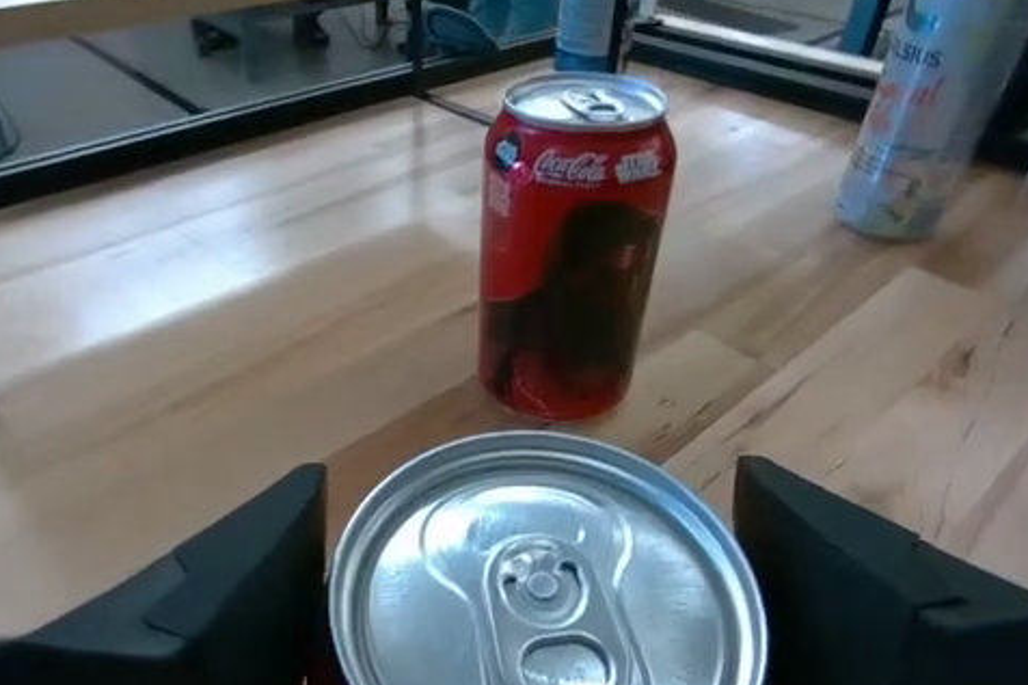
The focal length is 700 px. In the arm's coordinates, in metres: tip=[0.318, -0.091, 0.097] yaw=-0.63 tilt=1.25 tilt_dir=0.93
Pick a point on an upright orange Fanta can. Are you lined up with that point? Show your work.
Upright orange Fanta can: at (551, 612)
Where the gripper would land if lowered vertically: (513, 501)
Offset right in the picture ~ 0.002 m
Offset up in the picture ~ -0.025 m
Picture right, in the arm's axes = (cos(yaw), sin(yaw)) = (cos(-0.63), sin(-0.63)) = (0.808, -0.589)
Picture up, in the arm's axes = (-sin(yaw), cos(yaw)) = (0.589, 0.808)
Move = offset right * picture right + offset up * picture up = 0.002 * (0.808, -0.589) + (-0.025) * (0.589, 0.808) = (-0.013, -0.021) m
Goal = tip + move = (0.318, -0.091) + (-0.013, -0.021) = (0.305, -0.112) m
Distance to move = sqrt((-0.013)**2 + (-0.021)**2) = 0.025 m
Lined up (within 0.02 m)? 0.025 >= 0.02, so no
